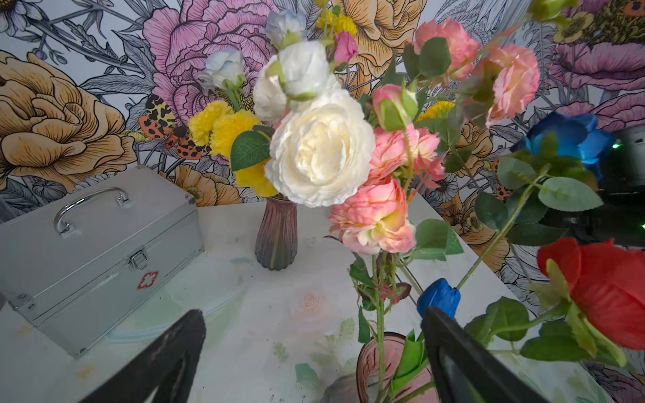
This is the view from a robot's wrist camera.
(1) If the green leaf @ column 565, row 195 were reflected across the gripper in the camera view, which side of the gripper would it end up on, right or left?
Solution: left
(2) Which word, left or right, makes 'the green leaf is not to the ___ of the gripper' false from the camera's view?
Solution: right
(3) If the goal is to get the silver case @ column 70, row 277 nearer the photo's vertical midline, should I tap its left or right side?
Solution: left
